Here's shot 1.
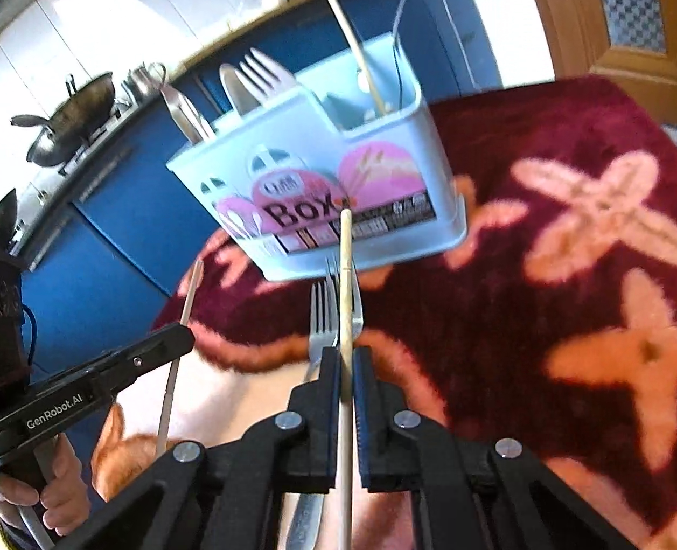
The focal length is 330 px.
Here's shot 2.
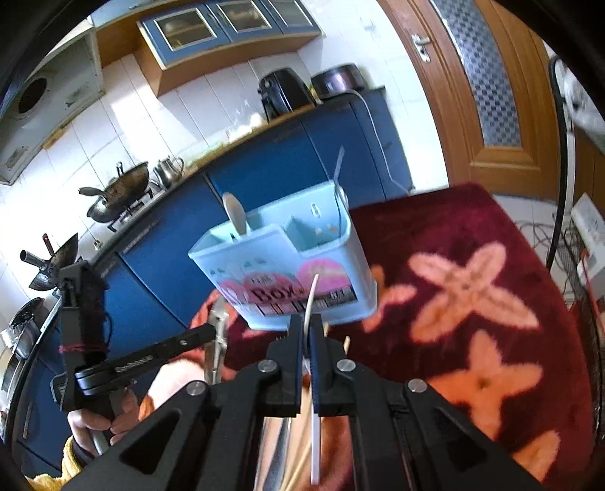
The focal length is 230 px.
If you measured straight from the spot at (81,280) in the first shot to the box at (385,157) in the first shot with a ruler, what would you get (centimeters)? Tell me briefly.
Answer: Roughly 72.0 centimeters in a straight line.
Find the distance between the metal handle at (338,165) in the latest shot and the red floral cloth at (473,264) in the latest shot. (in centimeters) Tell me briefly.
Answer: They're about 92.9 centimeters apart.
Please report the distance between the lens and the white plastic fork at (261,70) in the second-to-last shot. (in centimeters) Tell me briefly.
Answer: Estimated at 15.3 centimeters.
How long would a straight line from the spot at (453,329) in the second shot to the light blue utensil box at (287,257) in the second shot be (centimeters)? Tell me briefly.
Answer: Somewhere around 17.8 centimeters.
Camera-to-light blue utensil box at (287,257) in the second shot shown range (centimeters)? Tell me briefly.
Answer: About 21.9 centimeters.
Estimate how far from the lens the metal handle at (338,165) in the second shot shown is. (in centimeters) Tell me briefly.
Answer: 103.0 centimeters or so.
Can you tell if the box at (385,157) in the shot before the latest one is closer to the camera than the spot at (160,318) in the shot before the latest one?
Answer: yes
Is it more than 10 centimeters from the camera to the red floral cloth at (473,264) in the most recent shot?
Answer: yes
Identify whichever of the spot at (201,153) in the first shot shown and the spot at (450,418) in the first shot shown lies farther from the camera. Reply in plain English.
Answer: The spot at (201,153) in the first shot shown, I'd say.
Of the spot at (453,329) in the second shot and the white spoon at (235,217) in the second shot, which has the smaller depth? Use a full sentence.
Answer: Pretty sure it's the spot at (453,329) in the second shot.
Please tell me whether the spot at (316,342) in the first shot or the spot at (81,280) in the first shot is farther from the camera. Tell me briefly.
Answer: Looks like the spot at (81,280) in the first shot.
